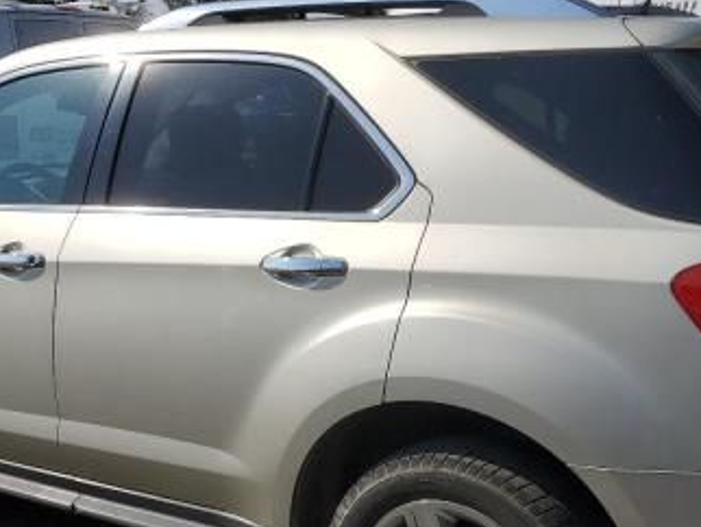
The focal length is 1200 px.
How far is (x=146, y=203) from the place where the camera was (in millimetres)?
3443

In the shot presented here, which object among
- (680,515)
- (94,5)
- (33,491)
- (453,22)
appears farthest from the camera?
(94,5)

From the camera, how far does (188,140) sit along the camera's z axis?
11.2 ft

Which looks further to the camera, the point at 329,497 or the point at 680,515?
the point at 329,497

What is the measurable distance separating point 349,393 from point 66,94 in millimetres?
1465

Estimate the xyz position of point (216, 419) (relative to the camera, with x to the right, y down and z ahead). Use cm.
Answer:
(-36, 42, 320)

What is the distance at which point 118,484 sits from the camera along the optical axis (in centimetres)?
349

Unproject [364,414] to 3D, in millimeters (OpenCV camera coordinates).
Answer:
(35, 371, 2925)

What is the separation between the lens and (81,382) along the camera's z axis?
348 cm

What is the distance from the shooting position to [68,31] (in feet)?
35.6

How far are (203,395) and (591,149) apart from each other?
1.21 meters

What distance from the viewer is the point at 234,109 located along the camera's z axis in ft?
11.0

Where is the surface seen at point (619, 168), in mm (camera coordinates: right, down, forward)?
(603, -211, 2724)

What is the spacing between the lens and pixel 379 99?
3063 millimetres

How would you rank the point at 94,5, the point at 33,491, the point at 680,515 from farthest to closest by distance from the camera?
the point at 94,5, the point at 33,491, the point at 680,515

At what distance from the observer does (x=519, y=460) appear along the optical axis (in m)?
2.72

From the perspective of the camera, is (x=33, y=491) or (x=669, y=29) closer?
(x=669, y=29)

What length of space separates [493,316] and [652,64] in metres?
0.67

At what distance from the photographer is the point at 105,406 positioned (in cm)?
344

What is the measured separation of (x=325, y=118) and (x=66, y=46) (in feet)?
3.49

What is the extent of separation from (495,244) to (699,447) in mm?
647

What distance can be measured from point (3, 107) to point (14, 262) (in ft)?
2.10
